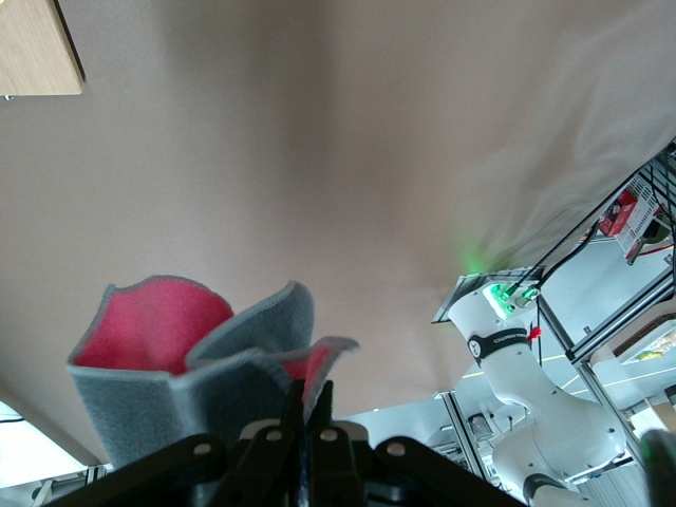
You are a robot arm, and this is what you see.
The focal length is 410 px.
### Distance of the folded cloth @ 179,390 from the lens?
156 mm.

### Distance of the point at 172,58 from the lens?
397 mm.

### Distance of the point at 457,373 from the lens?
1309 mm.

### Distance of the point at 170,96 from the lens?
424 mm.

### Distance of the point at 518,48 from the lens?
476 mm.

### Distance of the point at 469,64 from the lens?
479 mm.

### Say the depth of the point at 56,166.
450 mm.

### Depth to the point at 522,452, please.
759 mm.

